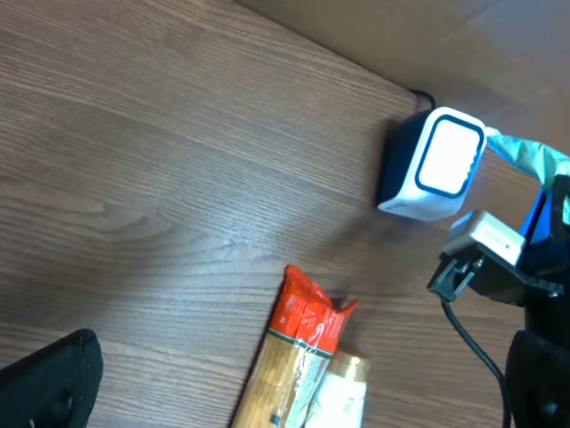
- Estimate how far from the lens the surface at 437,313 is. Tell me briefly.
- From the viewpoint of this photo, the surface at 437,313 is 507 mm away.
- Please report the distance between the lens and the surface at 500,334. Tell me briefly.
- The surface at 500,334 has a depth from the camera of 544 mm.
- In the actual world, the surface at 16,171 is how far from the surface at 13,184? Tell me briefly.
- Between the surface at 16,171 and the surface at 13,184, the distance is 12 mm.
- Estimate the camera's range to the surface at 13,184. Tell me briefly.
- Looking through the camera, the surface at 13,184 is about 353 mm away.
